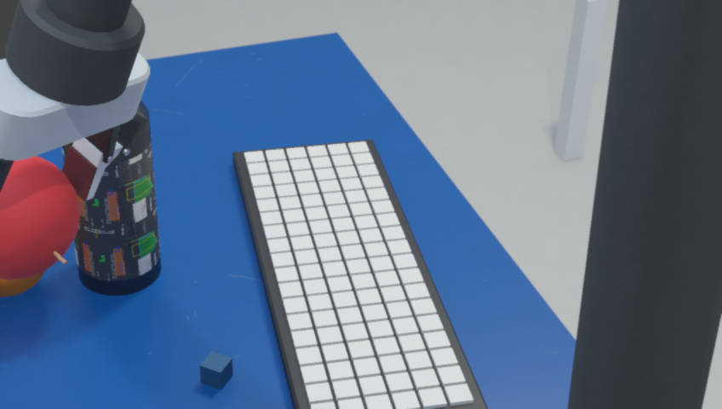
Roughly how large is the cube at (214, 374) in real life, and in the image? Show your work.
Actual size ≈ 2.3 cm
Endpoints: (210, 386), (221, 355)
Size in pixels = √((221 - 210)² + (386 - 355)²) = 33 px
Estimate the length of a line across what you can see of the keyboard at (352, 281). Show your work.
Actual size ≈ 13.3 cm
Endpoints: (267, 303), (426, 264)
Size in pixels = √((426 - 267)² + (303 - 264)²) = 164 px
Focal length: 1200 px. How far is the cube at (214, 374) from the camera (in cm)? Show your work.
Distance from the camera = focal length × actual size / size in pixels = 1200 × 2.3 / 33 = 83.6 cm
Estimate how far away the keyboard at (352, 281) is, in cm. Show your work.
Distance from the camera = focal length × actual size / size in pixels = 1200 × 13.3 / 164 = 97.3 cm
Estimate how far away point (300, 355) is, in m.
0.859
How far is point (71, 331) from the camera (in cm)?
89.8
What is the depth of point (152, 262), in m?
0.938
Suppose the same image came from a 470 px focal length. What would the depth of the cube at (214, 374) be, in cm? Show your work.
Distance from the camera = focal length × actual size / size in pixels = 470 × 2.3 / 33 = 32.8 cm
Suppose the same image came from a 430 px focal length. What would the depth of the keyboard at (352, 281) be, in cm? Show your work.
Distance from the camera = focal length × actual size / size in pixels = 430 × 13.3 / 164 = 34.9 cm
